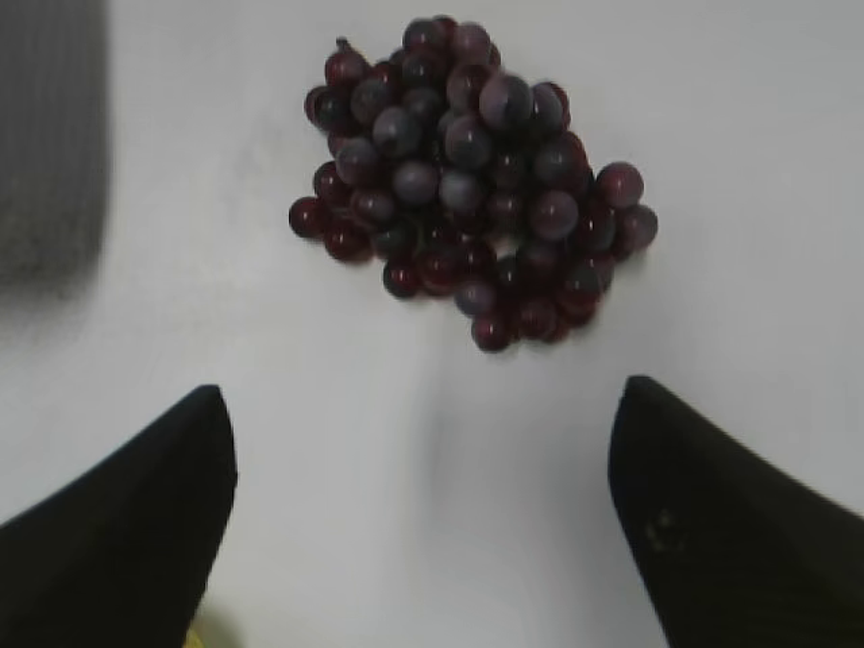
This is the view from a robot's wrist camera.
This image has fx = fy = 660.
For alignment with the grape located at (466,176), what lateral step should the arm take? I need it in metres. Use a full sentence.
The horizontal offset in the image from the tool tip to the grape located at (466,176) is 0.016 metres to the right.

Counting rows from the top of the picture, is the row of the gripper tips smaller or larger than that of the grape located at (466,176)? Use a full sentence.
The row number is larger for the gripper tips.

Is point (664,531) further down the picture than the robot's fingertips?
Yes.

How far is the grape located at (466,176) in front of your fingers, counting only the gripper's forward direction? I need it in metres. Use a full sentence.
The grape located at (466,176) lies ahead of the gripper tips, along the gripper axis, by 0.136 metres.

